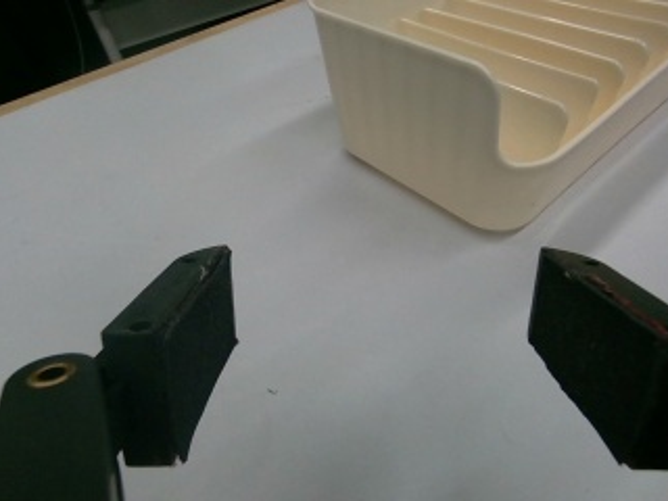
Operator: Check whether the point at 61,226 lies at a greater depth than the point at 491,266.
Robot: yes
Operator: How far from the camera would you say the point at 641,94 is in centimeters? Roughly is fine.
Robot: 23 cm
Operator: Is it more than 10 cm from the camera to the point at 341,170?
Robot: yes
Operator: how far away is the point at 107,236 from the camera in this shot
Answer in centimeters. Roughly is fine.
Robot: 26 cm
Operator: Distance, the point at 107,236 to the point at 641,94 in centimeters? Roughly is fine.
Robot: 30 cm
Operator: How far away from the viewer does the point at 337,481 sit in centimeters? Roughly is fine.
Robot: 16 cm
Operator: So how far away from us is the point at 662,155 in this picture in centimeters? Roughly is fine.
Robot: 26 cm
